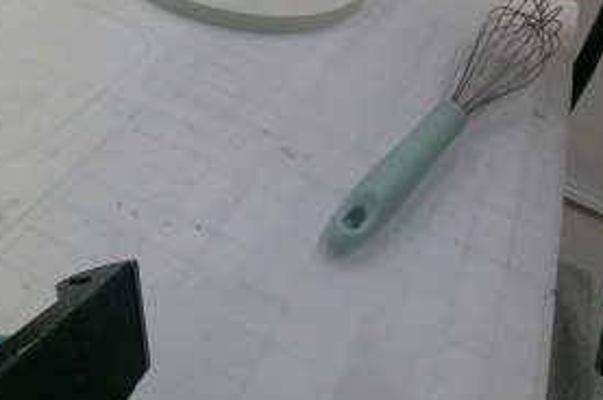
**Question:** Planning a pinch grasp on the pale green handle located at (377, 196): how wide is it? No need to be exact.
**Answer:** Something like 0.02 m.

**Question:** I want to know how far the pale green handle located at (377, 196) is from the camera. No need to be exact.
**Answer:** It's roughly 0.24 m from the lens.

